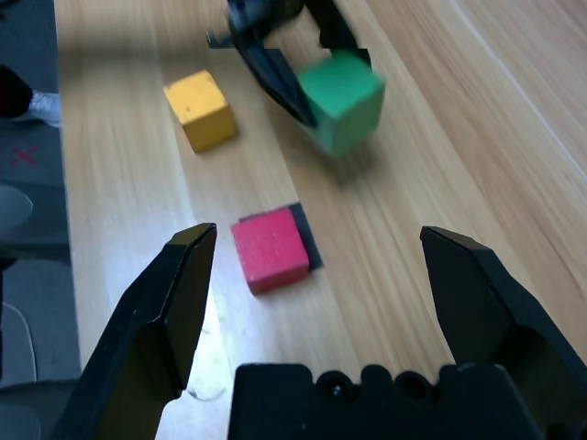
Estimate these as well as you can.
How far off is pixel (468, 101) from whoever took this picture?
324 mm.
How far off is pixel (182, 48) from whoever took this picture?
356 mm.
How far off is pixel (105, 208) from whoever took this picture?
282 mm.
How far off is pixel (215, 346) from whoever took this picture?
239 mm.
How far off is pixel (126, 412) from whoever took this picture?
69 mm.
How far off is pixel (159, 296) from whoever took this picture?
85 mm.
